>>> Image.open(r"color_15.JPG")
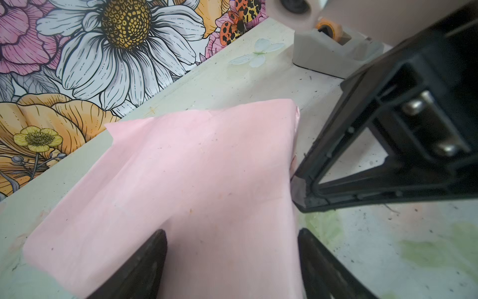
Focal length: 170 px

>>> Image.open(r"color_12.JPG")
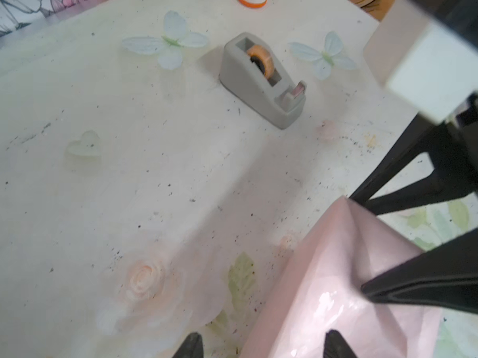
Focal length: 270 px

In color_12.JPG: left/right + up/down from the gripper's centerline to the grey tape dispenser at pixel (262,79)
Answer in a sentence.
Shift 0.2 cm to the right and 6.0 cm up.
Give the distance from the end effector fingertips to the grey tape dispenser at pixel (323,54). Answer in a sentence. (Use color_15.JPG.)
The gap is 26.3 cm.
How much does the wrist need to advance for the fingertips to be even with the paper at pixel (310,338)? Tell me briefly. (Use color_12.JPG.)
3.0 cm more.
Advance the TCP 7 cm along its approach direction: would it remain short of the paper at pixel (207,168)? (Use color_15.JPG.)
No.
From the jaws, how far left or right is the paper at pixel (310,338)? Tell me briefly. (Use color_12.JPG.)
2.4 cm to the right, roughly.
